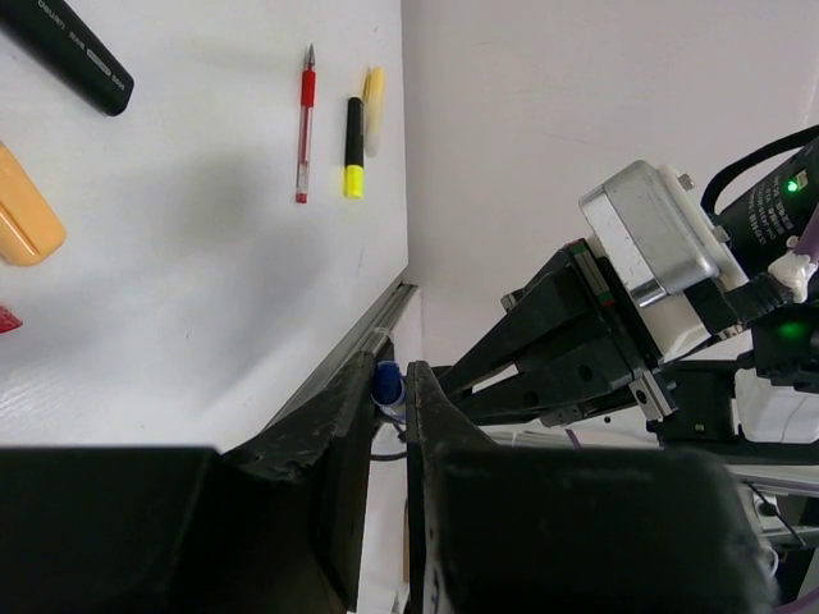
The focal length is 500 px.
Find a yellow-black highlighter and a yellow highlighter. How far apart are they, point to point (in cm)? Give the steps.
Yellow-black highlighter: at (353, 152), depth ≈ 53.5 cm
Yellow highlighter: at (32, 230), depth ≈ 19.2 cm
Gap across the image ≈ 16.3 cm
Depth gap = 53.5 - 19.2 = 34.3 cm
Distance = √(gap across the image² + depth gap²) = √(16.3² + 34.3²) = 38.0 cm
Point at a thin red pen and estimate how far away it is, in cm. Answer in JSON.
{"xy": [309, 77], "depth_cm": 42.9}
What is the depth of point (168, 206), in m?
0.28
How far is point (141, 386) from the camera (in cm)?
27.3
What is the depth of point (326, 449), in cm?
7.9
